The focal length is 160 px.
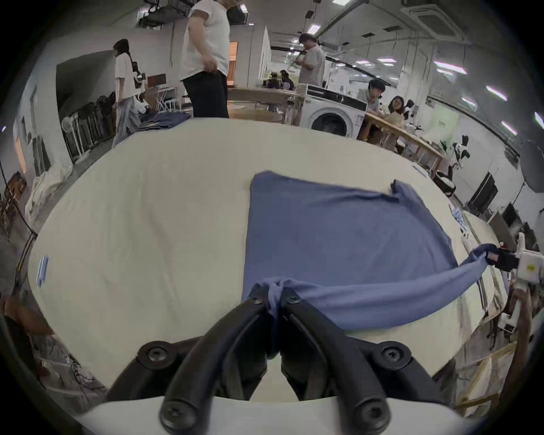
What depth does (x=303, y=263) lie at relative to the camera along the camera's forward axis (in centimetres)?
25.1

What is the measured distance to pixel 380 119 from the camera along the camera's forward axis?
114.7cm

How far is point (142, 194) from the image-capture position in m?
0.300

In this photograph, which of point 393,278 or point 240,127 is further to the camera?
point 240,127

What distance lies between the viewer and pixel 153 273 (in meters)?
0.196

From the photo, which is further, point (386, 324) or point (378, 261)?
point (378, 261)

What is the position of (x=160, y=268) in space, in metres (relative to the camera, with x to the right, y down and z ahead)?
(-0.174, 0.079, 0.204)

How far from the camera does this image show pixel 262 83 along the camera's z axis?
2.000 m

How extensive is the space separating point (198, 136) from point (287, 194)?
0.488 metres

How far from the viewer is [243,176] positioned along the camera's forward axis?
1.287 feet

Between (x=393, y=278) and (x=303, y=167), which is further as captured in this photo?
(x=303, y=167)

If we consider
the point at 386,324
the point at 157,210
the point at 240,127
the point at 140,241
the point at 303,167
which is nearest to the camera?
the point at 386,324

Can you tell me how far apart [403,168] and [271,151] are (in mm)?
808

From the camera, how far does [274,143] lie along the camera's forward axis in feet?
1.918

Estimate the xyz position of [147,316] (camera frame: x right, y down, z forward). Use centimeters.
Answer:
(-17.5, 13.8, 15.4)

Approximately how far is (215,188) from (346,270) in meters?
0.315

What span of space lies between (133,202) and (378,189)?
2.303 ft

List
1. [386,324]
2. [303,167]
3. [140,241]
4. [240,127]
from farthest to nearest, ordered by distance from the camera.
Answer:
[240,127], [303,167], [140,241], [386,324]

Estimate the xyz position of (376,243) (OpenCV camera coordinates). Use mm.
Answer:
(219, 54, 294)

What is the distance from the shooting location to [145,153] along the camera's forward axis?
1.430ft

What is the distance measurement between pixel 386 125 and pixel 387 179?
3.858 feet

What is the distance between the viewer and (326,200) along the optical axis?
353 millimetres

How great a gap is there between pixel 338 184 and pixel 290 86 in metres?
2.667
